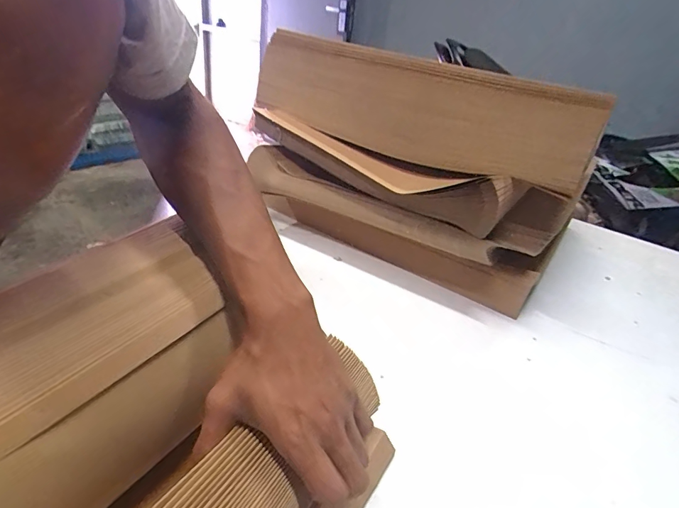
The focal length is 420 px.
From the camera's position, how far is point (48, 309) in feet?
0.926

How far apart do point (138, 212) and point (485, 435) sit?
203.8 cm

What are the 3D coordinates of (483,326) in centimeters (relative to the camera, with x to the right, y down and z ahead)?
(19.6, 9.9, 56.6)

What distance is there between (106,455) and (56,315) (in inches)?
3.86

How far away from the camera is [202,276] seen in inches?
13.65

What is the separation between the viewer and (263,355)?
0.292 metres

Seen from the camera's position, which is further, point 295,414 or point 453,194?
point 453,194

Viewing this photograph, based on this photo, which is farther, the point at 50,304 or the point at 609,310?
the point at 609,310

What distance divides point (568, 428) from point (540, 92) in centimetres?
38.3

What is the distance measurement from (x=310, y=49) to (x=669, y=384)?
66.9cm

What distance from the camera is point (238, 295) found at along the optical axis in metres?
0.313

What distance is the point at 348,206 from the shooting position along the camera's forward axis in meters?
0.619

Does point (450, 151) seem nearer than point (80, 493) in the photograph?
No

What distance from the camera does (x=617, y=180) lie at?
1.495m

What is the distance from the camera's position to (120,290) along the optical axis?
308 millimetres

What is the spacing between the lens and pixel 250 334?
299 mm

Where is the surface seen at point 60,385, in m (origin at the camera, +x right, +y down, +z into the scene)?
(-0.164, 0.077, 0.244)

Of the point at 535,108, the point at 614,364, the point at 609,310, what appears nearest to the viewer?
the point at 535,108

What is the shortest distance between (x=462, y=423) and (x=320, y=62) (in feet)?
1.836

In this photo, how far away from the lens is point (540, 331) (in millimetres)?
572

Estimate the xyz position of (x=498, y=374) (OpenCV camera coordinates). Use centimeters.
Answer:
(20.6, 15.6, 54.0)

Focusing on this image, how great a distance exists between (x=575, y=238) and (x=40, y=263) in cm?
179.5

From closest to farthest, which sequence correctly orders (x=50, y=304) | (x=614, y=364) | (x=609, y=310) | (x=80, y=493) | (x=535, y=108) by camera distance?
(x=80, y=493)
(x=50, y=304)
(x=535, y=108)
(x=614, y=364)
(x=609, y=310)
